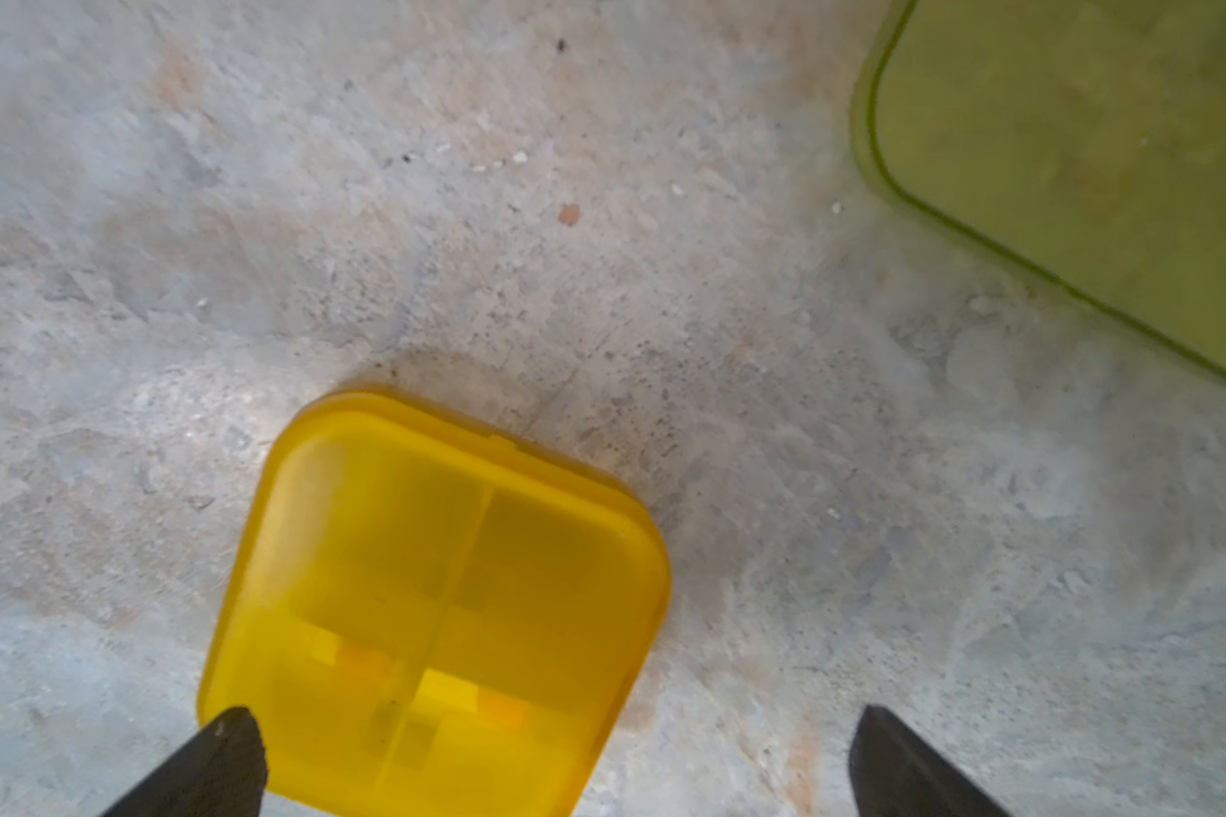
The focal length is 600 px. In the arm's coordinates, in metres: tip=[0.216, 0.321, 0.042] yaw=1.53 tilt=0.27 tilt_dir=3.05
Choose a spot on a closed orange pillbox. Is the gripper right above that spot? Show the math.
Closed orange pillbox: at (440, 619)
Spot straight below the gripper: (548, 684)
Offset right in the picture ≈ -0.019 m
Offset up in the picture ≈ 0.012 m
Picture right, in the arm's axes = (cos(yaw), sin(yaw)) = (cos(1.53), sin(1.53)) = (0.041, 0.999)
Picture up, in the arm's axes = (-sin(yaw), cos(yaw)) = (-0.999, 0.041)
Move = offset right × picture right + offset up × picture up = -0.019 × (0.041, 0.999) + 0.012 × (-0.999, 0.041) = (-0.013, -0.018) m
New position = tip + move = (0.216, 0.321) + (-0.013, -0.018) = (0.203, 0.303) m
Distance to move = √((-0.013)² + (-0.018)²) = 0.022 m
Lined up (within 0.02 m)? 0.022 ≥ 0.02, so no
